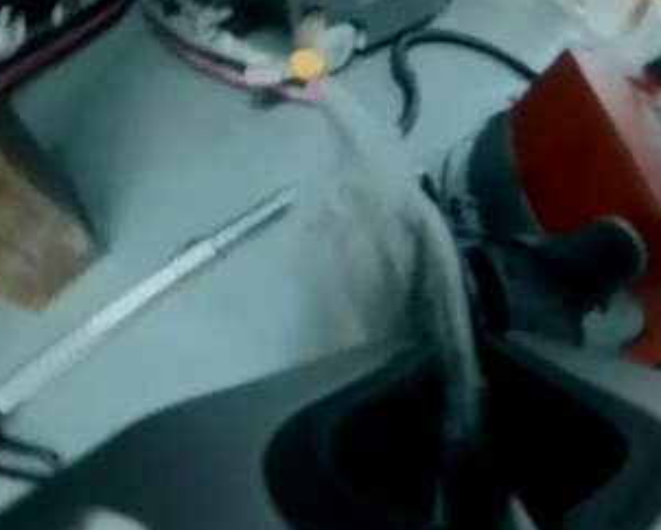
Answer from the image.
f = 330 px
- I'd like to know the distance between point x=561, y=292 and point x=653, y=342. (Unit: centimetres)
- Approx. 9 cm
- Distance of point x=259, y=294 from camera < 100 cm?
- Yes
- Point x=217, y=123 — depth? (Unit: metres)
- Approx. 0.60 m
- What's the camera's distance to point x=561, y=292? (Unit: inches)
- Approx. 4 in
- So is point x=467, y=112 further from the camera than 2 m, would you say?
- No
